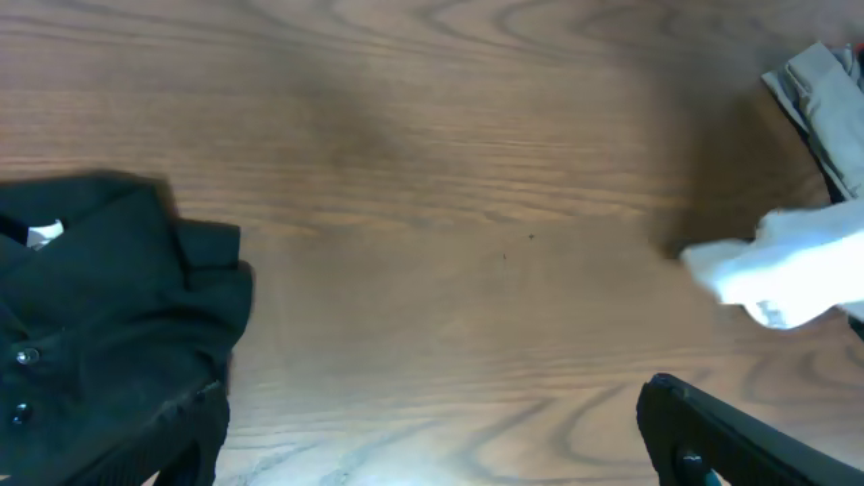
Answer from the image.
**Left or right: where is the black garment @ 127,299 relative to the jaws?**
left

**From this vantage point, how far off is the black garment @ 127,299 (m)? Digits only.**
0.319

